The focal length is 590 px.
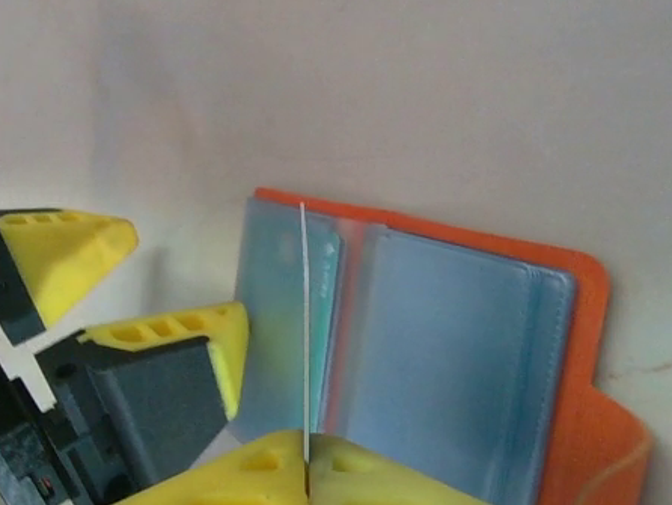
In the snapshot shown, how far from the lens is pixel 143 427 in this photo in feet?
0.579

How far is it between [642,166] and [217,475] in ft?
0.373

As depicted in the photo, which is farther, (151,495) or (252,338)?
(252,338)

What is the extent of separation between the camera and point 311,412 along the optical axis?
0.679 ft

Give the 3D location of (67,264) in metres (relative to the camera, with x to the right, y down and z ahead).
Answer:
(-0.126, 0.006, 0.269)

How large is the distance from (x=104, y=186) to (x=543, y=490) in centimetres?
31.1

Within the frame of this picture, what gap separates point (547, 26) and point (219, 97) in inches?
6.17

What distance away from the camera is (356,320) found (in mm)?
194

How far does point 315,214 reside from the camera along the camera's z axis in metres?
0.212

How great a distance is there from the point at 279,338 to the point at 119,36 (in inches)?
9.28

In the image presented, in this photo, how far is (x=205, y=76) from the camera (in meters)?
0.275

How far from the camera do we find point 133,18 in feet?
1.095

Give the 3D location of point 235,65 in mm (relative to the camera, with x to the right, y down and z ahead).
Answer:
(-44, -81, 255)

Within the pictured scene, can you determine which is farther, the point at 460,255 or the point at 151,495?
the point at 460,255

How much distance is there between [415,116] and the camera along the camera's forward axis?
0.183 meters

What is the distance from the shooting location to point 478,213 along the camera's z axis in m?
0.167

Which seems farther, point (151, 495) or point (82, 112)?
point (82, 112)

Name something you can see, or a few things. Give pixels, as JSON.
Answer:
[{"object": "single credit card", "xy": [305, 327]}]
